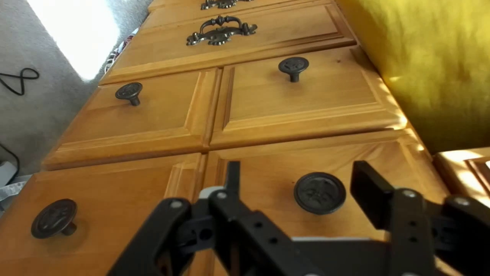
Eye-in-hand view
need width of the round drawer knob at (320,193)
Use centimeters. 3.2cm.
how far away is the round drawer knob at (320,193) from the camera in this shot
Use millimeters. 180mm.
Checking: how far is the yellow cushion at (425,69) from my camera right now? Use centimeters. 26.8cm.
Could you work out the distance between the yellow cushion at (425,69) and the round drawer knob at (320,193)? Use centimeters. 18.2cm.
